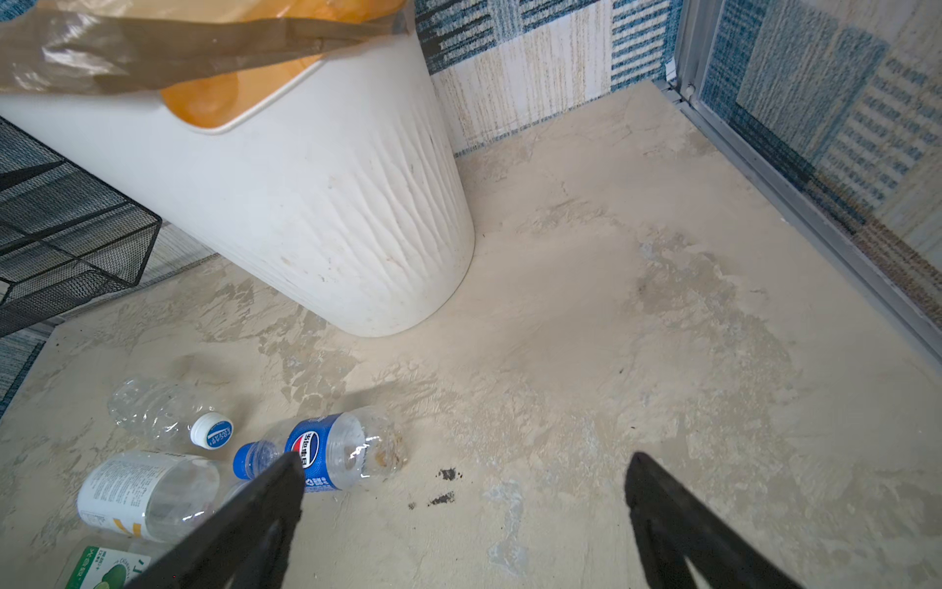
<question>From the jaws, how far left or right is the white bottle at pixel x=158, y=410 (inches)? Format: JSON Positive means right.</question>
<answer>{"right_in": -12.8}</answer>
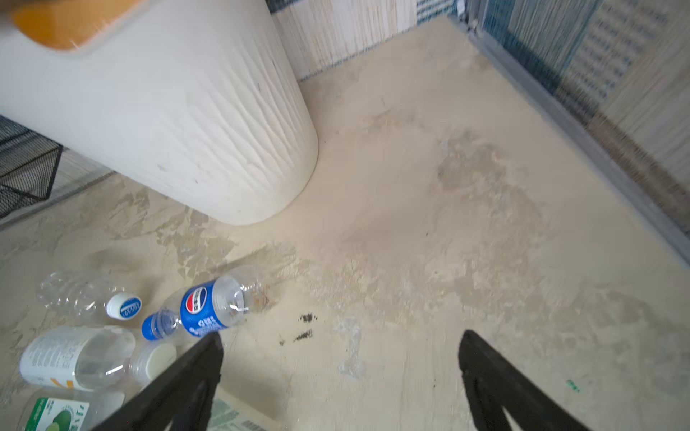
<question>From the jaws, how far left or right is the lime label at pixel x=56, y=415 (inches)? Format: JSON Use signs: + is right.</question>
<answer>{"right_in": -13.1}</answer>
